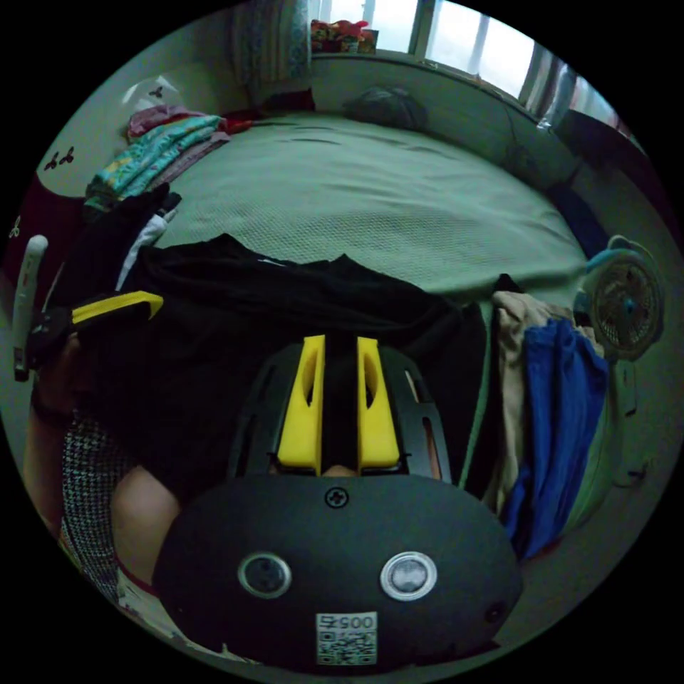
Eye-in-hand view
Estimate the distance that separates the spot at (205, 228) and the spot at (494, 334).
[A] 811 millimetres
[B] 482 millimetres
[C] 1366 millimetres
B
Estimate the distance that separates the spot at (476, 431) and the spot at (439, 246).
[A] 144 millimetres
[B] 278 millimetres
B
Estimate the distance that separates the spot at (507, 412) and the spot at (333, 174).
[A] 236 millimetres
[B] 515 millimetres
B
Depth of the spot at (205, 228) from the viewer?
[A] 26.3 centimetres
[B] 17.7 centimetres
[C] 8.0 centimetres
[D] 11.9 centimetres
A
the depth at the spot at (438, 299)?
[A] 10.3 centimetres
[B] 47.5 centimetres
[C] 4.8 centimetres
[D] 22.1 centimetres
D
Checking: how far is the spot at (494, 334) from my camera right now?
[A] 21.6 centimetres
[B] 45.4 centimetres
A
